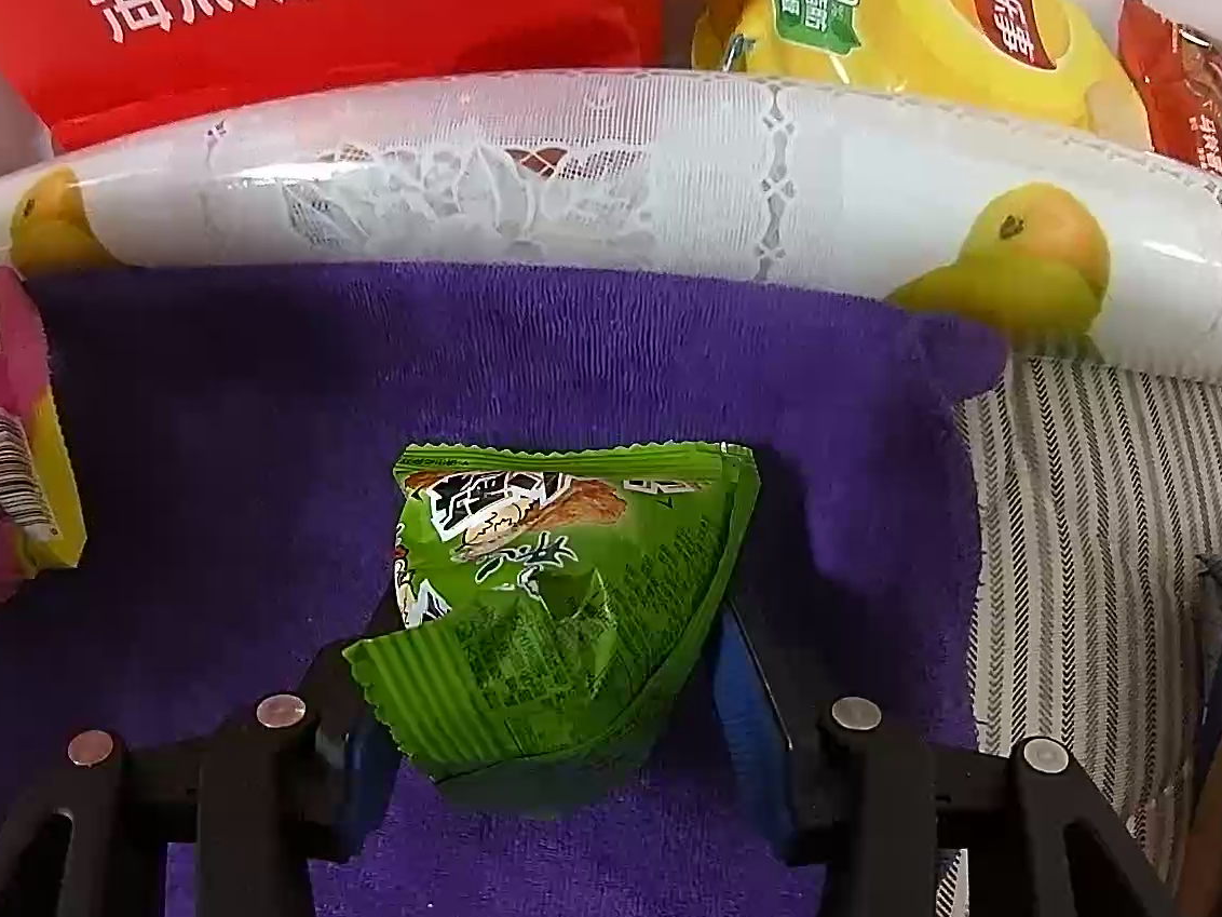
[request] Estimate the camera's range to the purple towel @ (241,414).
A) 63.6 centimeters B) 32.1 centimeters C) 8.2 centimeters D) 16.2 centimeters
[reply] D
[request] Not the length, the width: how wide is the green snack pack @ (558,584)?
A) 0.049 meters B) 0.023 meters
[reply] A
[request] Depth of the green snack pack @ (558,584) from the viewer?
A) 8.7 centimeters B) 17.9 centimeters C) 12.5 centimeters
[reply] A
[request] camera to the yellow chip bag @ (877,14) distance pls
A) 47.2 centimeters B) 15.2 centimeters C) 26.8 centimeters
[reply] B
